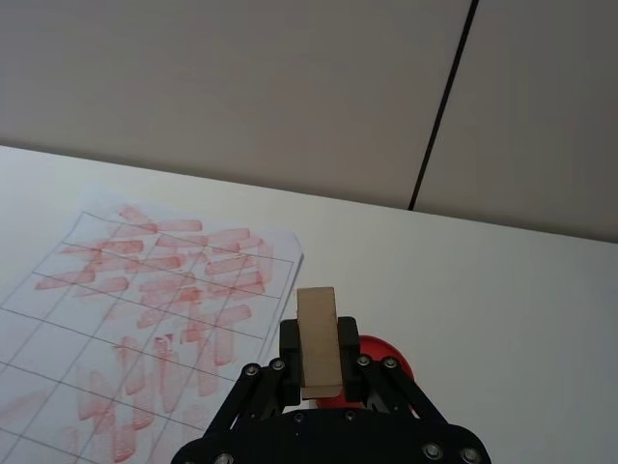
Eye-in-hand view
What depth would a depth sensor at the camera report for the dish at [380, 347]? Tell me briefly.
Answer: Maybe 254 millimeters.
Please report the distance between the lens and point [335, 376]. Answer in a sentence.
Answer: Point [335, 376] sits about 151 millimeters away.
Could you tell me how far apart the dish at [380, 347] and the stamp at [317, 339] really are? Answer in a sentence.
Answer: I'd say 111 millimeters.
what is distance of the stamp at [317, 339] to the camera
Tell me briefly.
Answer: 158 millimeters, roughly.
